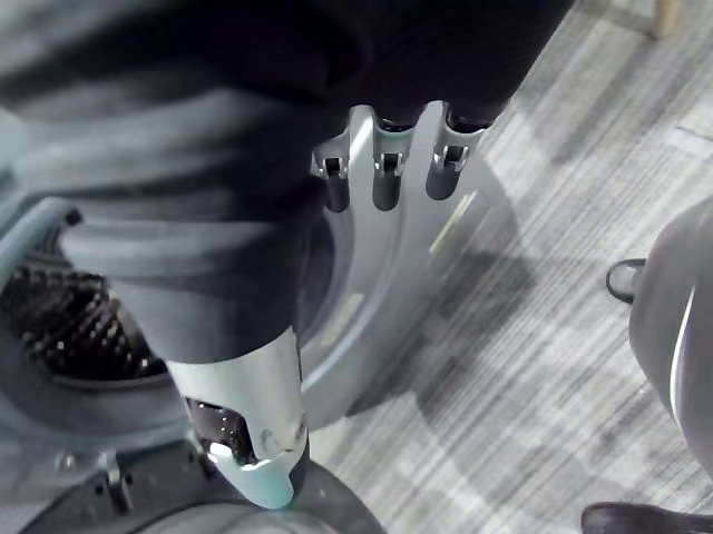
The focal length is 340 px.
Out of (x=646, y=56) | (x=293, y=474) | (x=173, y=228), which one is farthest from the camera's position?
(x=646, y=56)

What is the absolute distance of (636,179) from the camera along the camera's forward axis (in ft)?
1.59

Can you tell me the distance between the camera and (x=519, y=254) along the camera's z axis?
562 millimetres

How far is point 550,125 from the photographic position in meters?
0.55

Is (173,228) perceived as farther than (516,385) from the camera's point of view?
No

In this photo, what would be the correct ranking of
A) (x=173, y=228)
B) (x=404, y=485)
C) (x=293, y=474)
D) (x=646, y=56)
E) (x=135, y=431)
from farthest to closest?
(x=404, y=485) → (x=646, y=56) → (x=135, y=431) → (x=293, y=474) → (x=173, y=228)

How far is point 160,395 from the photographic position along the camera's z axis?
391 millimetres

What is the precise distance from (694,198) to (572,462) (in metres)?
0.41

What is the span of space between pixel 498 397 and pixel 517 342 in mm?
99

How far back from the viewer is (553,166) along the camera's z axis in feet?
1.79

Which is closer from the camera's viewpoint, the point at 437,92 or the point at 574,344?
the point at 437,92

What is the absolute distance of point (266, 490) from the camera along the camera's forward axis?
3.05 inches

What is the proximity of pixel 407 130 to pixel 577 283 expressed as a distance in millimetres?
519

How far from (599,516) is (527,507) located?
0.10 metres

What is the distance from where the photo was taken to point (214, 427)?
0.211ft

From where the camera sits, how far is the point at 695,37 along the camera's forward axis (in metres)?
0.45

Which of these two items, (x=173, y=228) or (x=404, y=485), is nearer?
(x=173, y=228)

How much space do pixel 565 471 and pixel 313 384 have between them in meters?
0.40

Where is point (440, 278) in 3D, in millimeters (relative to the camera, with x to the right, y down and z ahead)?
(176, -1, 633)

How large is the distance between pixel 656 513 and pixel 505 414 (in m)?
0.21

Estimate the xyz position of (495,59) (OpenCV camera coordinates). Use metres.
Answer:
(0.027, -0.040, 0.061)

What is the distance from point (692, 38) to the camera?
0.46m

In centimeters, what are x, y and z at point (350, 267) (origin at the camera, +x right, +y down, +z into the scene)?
(0.4, -1.5, 43.1)
